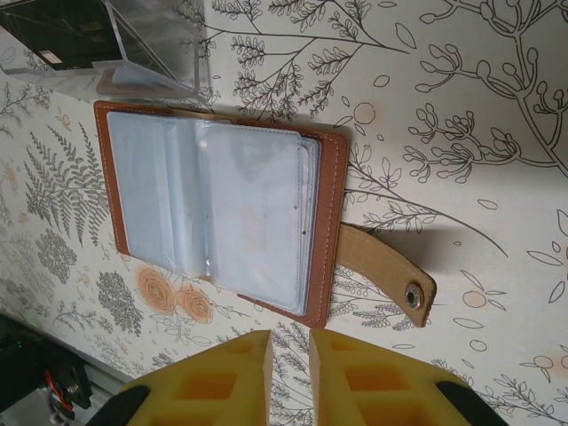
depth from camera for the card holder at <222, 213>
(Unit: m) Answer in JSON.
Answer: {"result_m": 0.183}
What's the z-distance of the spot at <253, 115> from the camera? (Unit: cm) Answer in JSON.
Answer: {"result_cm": 16.9}
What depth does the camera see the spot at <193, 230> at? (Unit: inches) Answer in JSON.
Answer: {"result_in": 7.8}
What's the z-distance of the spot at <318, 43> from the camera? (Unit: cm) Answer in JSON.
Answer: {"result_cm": 14.2}
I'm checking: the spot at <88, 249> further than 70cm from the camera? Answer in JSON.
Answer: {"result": false}
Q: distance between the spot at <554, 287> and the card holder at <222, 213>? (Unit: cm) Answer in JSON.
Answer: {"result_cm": 14.7}
